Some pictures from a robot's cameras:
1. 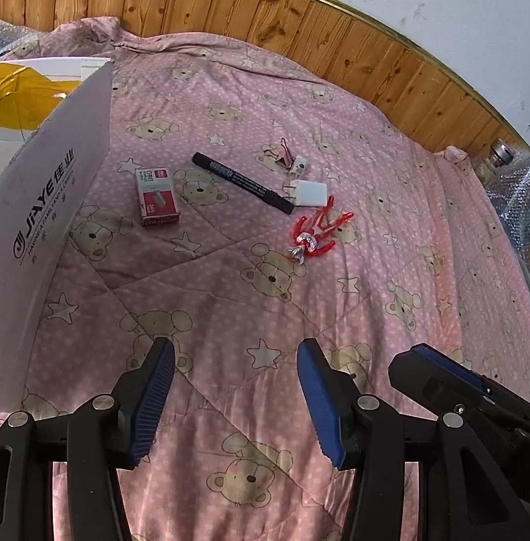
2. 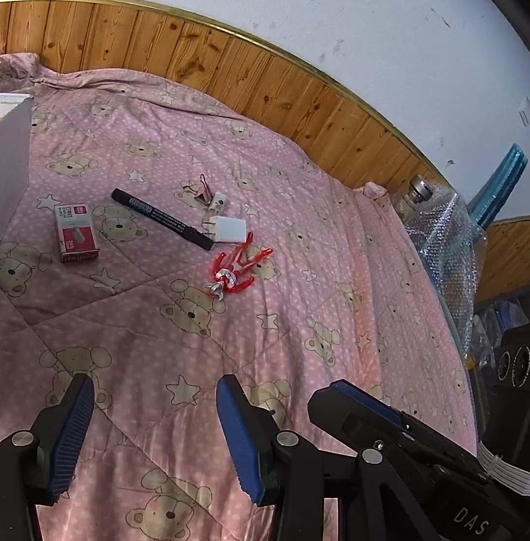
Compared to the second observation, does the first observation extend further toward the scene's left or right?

Left.

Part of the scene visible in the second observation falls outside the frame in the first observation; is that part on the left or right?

Right.

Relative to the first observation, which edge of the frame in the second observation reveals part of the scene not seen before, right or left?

Right.

